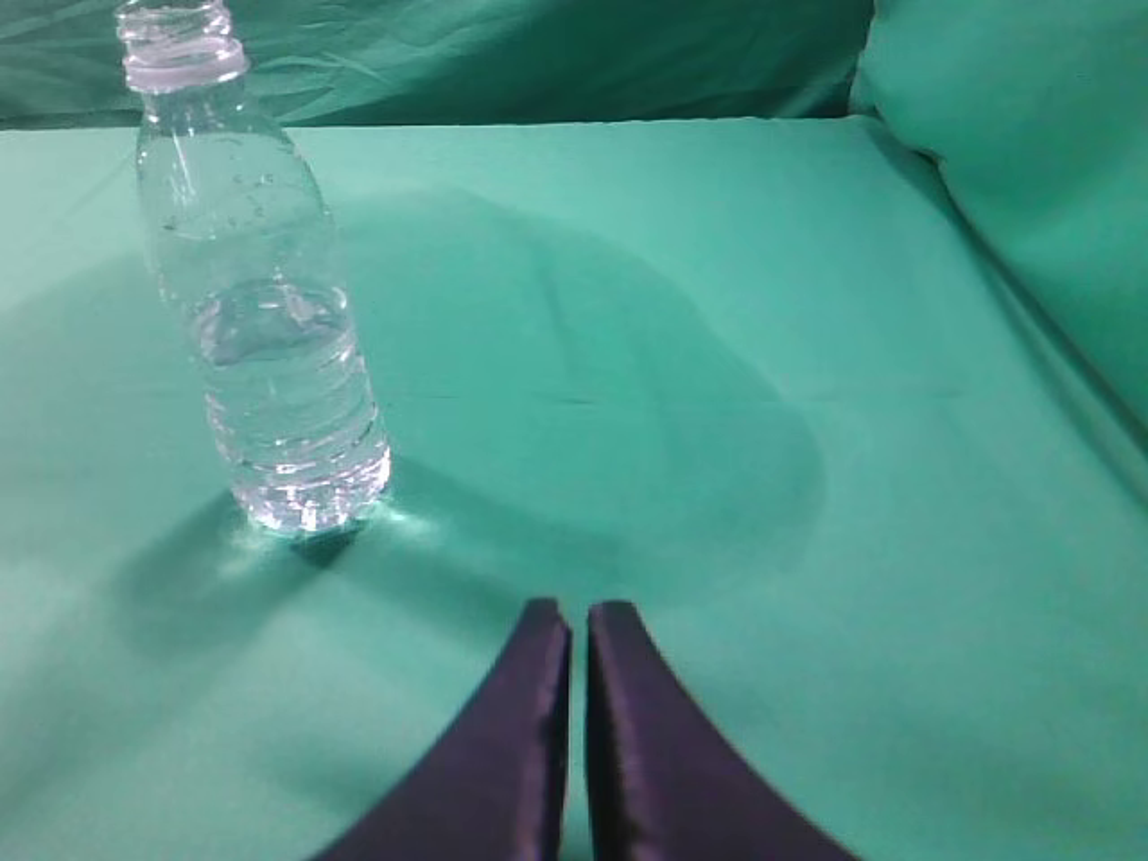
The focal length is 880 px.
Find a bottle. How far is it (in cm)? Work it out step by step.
Pixel: (237, 219)
Edge pixels: (160, 283), (336, 239)
Apparent size = √((336 − 160)² + (283 − 239)²) = 181 px
Actual size ≈ 5.4 cm
Distance from the camera = focal length × actual size ÷ apparent size = 880 × 5.4 ÷ 181 = 26.3 cm
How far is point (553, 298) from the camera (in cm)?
45.3
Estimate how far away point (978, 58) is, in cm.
45.2
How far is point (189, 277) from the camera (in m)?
0.267
